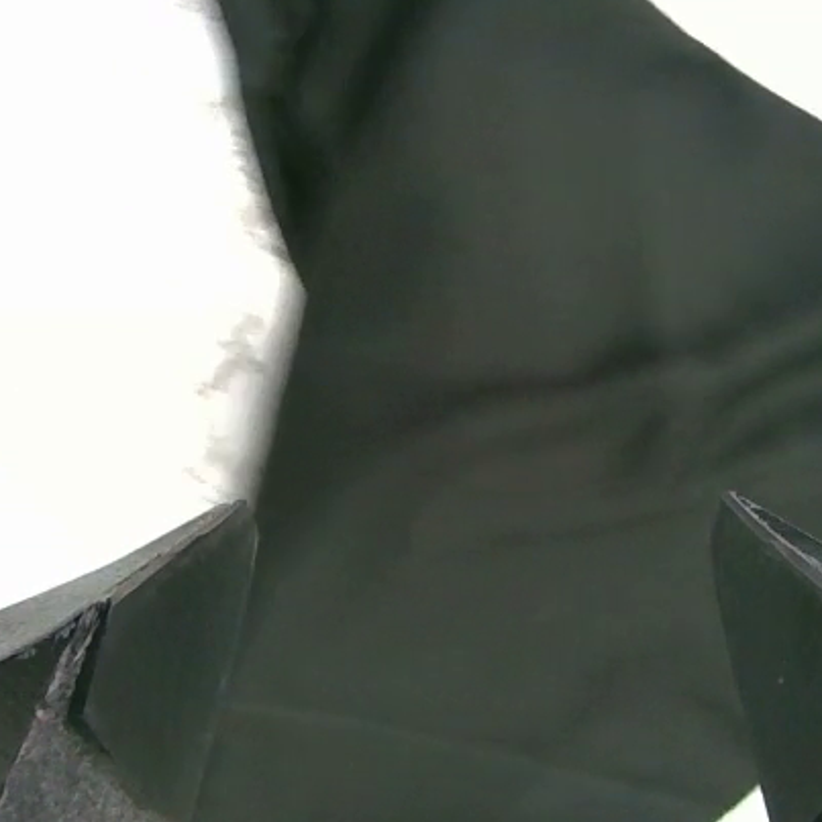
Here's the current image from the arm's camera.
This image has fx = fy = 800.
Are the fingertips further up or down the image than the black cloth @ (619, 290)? down
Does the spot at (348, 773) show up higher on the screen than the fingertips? no
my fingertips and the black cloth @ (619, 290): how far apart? 0.136 m
